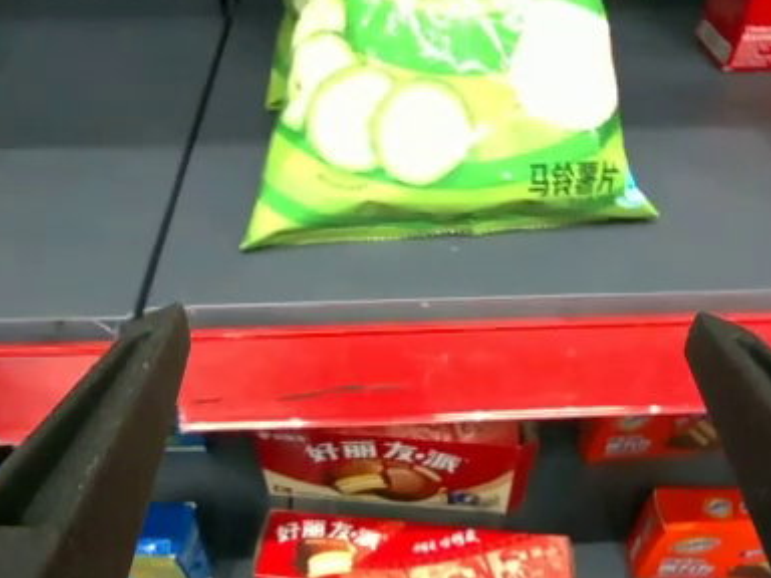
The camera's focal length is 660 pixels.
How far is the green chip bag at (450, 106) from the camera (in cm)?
26.0
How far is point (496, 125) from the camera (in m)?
0.25
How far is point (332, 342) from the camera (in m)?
0.25
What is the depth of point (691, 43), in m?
0.41
